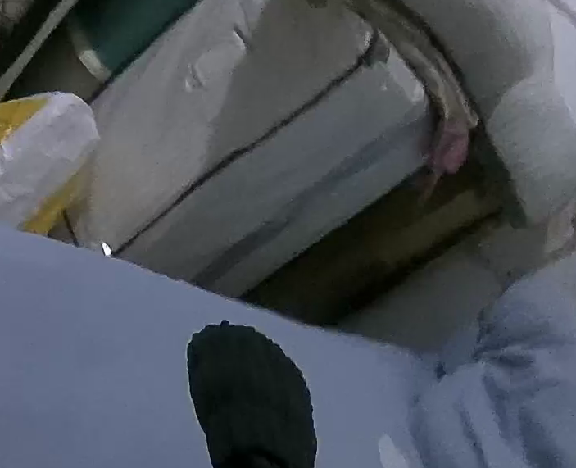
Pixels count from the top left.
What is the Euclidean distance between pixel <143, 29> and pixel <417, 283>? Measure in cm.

78.9 centimetres

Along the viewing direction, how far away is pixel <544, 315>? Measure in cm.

90.1 centimetres

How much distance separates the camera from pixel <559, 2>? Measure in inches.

55.5 inches

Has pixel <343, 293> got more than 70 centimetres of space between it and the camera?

yes

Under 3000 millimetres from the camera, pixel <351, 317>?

yes

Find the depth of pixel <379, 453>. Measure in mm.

645 millimetres

